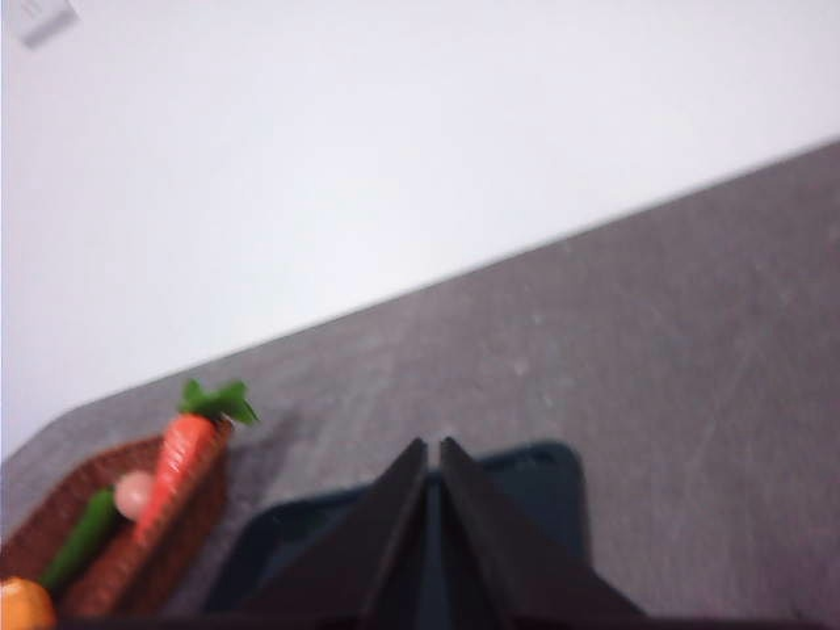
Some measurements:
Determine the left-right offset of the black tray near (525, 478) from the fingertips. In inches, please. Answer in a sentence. The left-right offset of the black tray near (525, 478) with respect to the end effector is 2.5 in right.
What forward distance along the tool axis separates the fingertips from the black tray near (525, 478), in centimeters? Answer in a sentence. Looking down the gripper's axis, the fingertips are behind the black tray near (525, 478) by 22.5 cm.
